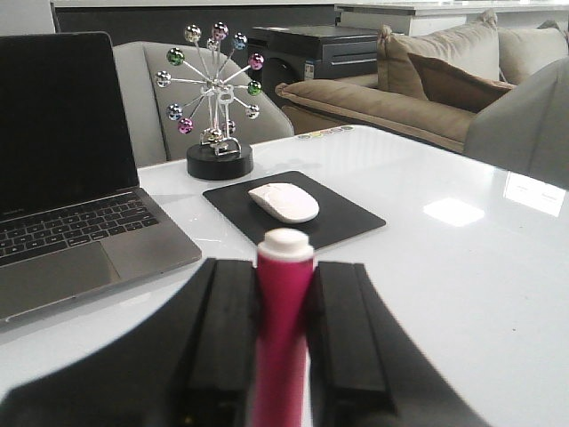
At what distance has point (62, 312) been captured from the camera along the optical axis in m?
0.390

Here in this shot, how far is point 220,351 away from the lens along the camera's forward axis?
0.079 m

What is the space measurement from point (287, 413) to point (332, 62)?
1.898 metres

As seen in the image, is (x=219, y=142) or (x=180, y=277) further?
(x=219, y=142)

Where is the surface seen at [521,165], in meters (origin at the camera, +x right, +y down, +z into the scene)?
(0.500, -0.059, 0.930)

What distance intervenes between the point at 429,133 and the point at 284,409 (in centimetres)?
128.8

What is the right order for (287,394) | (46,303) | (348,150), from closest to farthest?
(287,394) < (46,303) < (348,150)

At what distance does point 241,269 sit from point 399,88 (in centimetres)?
169.0

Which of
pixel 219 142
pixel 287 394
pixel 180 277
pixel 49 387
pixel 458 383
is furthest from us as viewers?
pixel 219 142

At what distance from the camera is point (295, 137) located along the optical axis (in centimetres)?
86.4

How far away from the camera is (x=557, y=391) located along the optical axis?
31.9 cm

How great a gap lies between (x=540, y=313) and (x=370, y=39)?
1.754 metres

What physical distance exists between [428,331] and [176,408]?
34.7cm

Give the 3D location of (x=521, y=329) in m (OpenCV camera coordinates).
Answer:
(0.203, 0.117, 0.378)

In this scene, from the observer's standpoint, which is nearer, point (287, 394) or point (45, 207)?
point (287, 394)

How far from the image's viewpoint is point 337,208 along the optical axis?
0.579m

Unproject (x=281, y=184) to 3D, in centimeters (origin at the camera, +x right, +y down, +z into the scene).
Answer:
(-0.5, -1.2, 59.0)

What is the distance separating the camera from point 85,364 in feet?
0.231

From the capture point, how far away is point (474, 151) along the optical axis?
1.056 metres

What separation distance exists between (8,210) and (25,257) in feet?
0.387

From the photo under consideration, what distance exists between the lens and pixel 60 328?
0.373 m

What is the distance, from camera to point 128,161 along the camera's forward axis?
0.601m

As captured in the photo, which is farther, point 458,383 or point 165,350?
point 458,383
